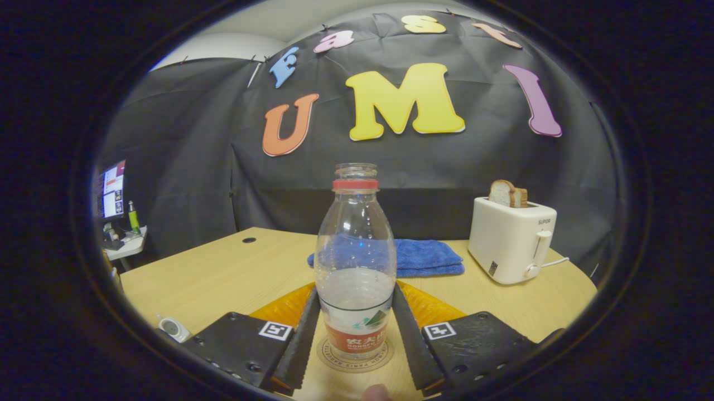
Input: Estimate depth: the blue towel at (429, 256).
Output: 13.9 inches.
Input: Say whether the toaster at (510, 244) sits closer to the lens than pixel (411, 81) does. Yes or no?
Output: Yes.
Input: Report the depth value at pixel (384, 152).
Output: 19.3 inches.
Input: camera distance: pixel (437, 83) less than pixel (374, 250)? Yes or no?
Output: No.
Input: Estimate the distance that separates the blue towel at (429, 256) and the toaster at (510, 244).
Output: 7.1 inches.
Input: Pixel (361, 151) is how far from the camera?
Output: 20.4 inches.
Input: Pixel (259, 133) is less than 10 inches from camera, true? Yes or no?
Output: No.
